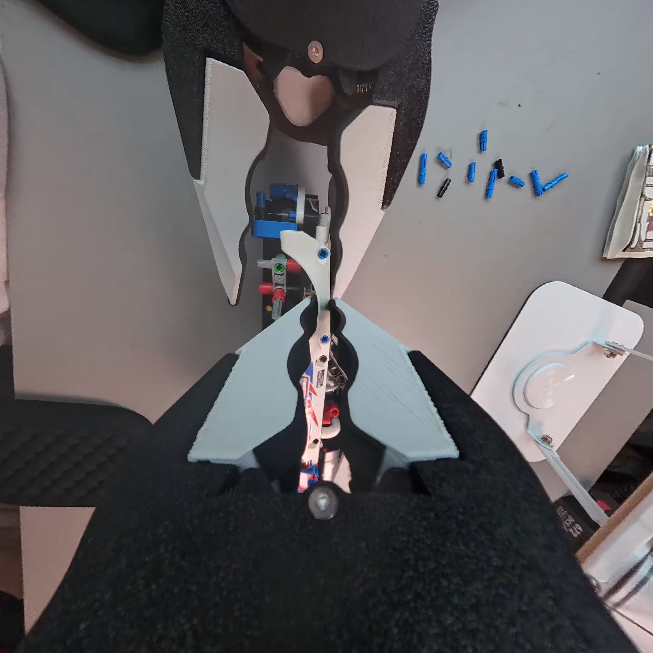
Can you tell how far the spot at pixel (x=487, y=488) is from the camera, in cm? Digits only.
5.8
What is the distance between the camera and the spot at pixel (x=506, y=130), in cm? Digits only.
24.3
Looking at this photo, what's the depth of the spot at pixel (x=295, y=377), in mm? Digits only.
94
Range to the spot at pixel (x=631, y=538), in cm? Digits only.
18.8
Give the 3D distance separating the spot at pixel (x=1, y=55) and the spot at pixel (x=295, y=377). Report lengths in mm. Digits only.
316
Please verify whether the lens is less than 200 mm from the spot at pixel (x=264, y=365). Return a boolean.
true
